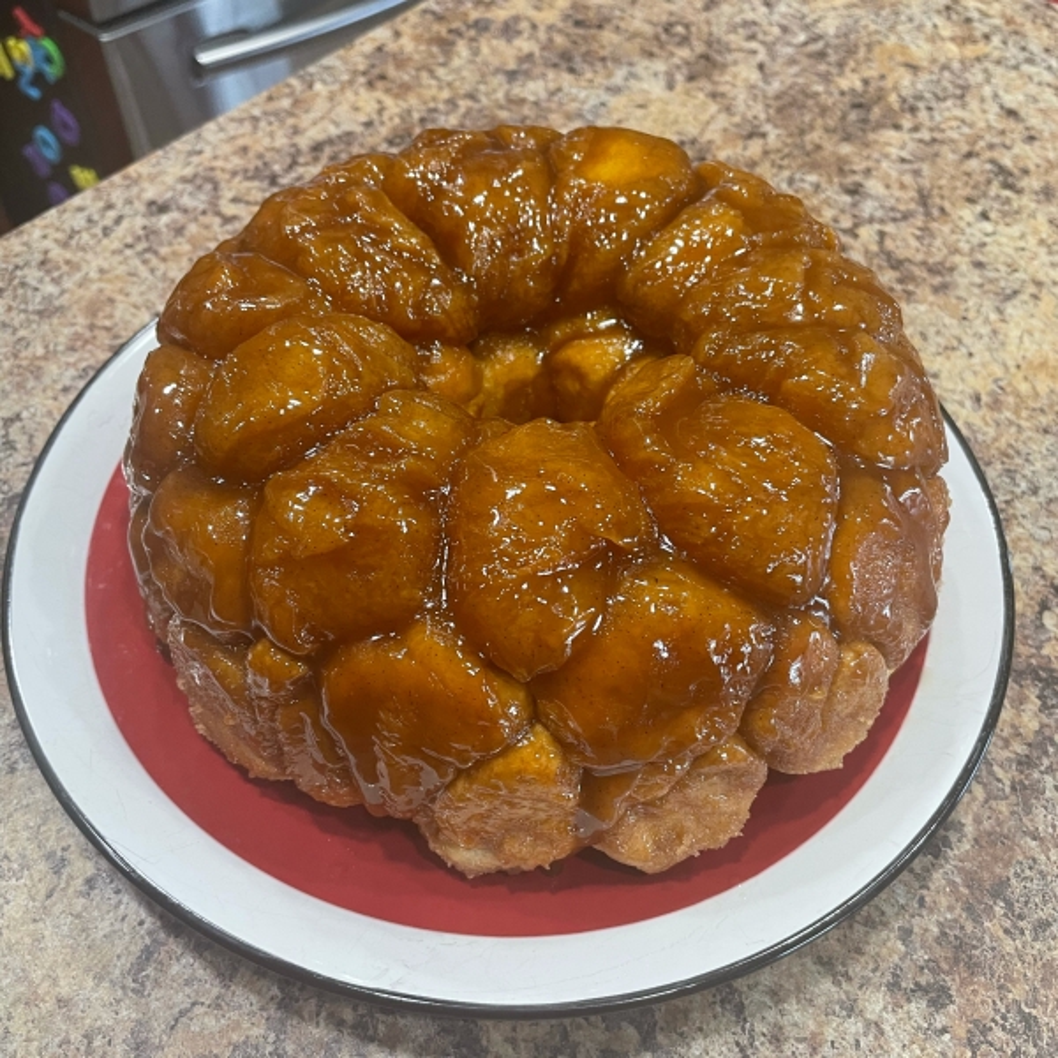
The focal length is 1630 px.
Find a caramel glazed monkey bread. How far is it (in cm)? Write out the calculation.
Position in the image: (535, 494)
Endpoints: (126, 459), (944, 529)
Apparent span = sqrt((944 - 126)**2 + (529 - 459)**2) = 821 px
Actual span ~ 24.5 cm
Depth = focal length * actual span / apparent span = 1630 * 24.5 / 821 = 48.6 cm
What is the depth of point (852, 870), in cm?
50.3
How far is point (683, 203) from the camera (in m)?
0.541
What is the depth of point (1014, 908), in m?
0.557
